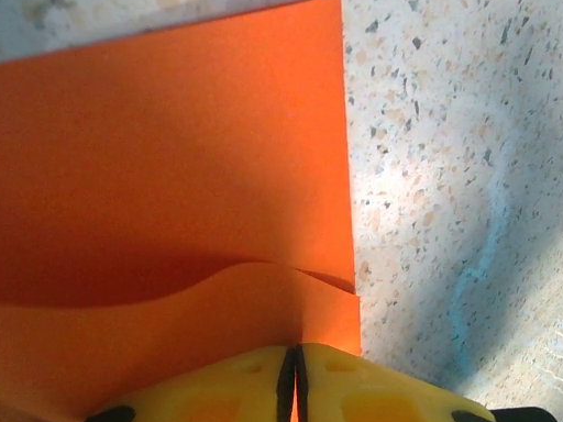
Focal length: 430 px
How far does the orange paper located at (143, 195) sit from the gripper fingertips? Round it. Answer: About 5 cm
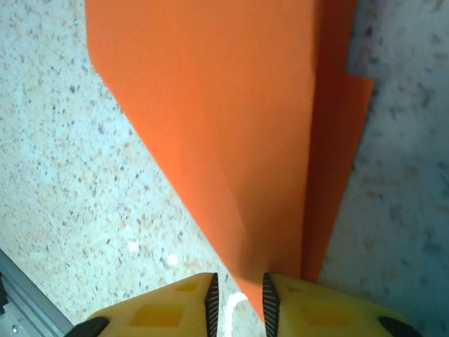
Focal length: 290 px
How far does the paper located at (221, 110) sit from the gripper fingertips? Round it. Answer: About 6 cm
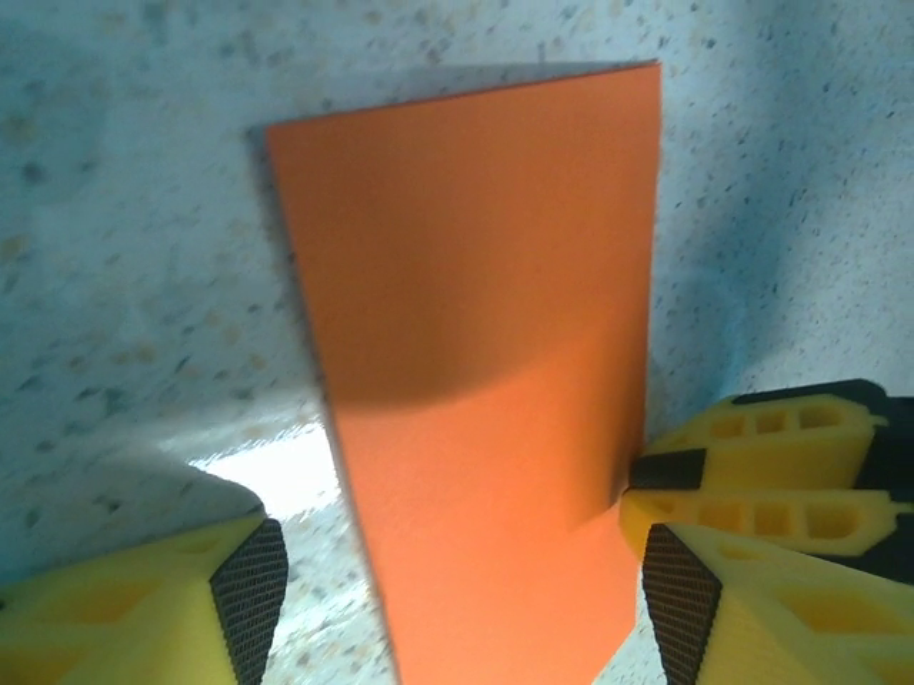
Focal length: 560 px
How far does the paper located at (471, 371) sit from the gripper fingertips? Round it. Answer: About 4 cm
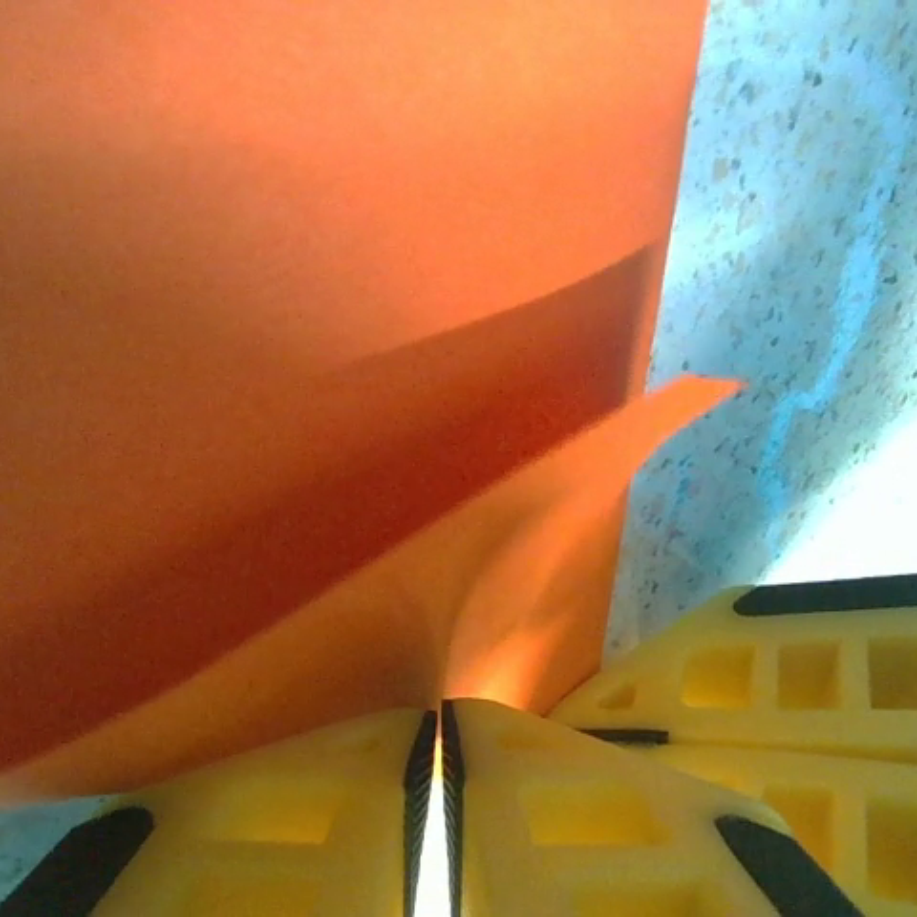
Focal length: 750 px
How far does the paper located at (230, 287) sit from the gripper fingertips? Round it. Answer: About 6 cm
